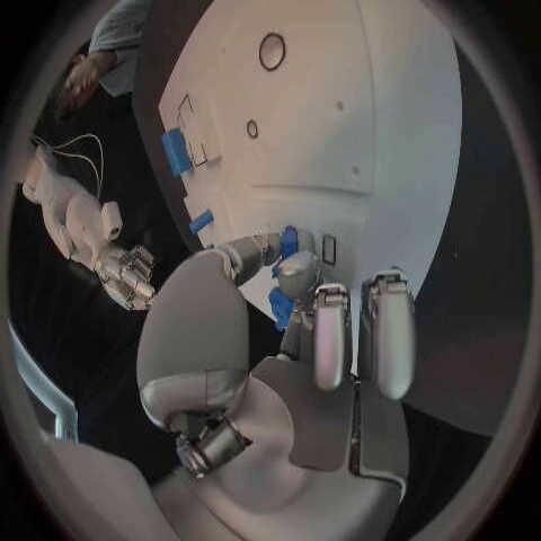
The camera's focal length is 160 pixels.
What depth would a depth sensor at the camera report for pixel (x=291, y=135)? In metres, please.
It's roughly 0.091 m from the lens.
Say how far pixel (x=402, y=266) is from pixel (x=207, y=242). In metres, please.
Approximately 0.280 m.
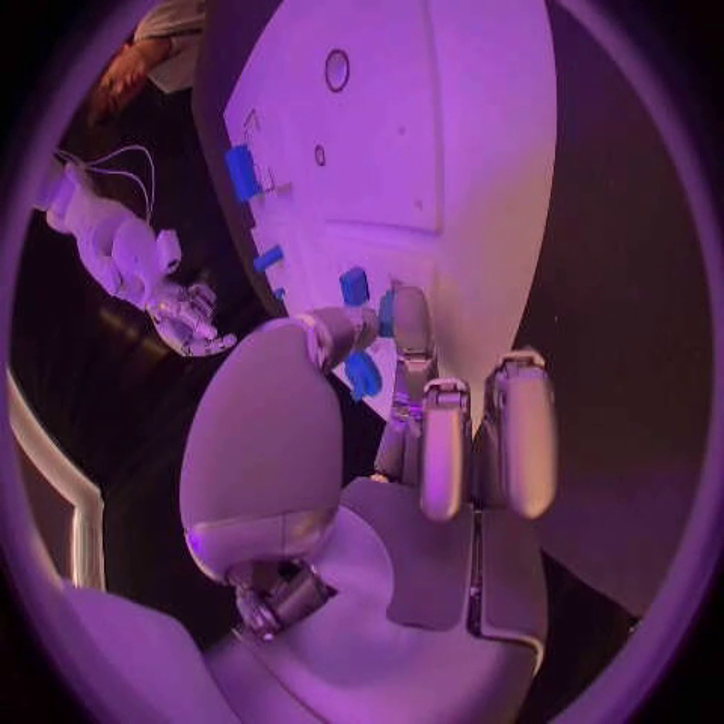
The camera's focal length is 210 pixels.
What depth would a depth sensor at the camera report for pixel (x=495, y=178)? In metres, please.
It's roughly 0.067 m from the lens.
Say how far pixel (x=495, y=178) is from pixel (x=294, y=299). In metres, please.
Approximately 0.274 m.
